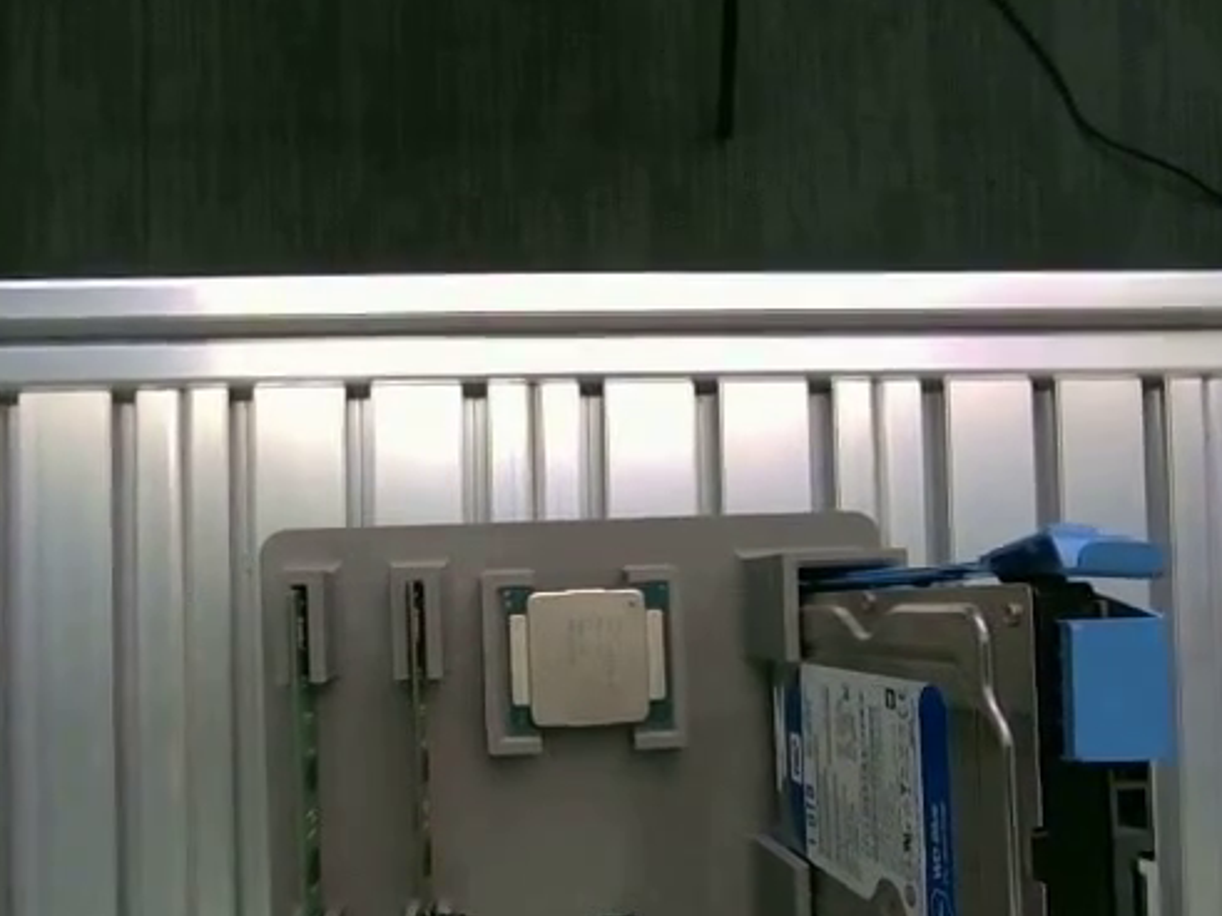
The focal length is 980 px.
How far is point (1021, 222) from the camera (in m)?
1.234
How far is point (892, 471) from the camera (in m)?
0.340
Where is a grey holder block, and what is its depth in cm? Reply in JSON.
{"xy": [770, 573], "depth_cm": 30.3}
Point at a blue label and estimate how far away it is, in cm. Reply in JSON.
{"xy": [929, 705], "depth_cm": 21.7}
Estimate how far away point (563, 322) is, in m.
0.339
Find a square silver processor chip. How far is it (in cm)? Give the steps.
Pixel: (588, 635)
Edge pixels: (589, 591), (589, 725)
Span in the image = 725 - 591 = 134 px
Actual span ≈ 4.3 cm
Depth = focal length · actual span / span in the image = 980 · 4.3 / 134 = 31.4 cm
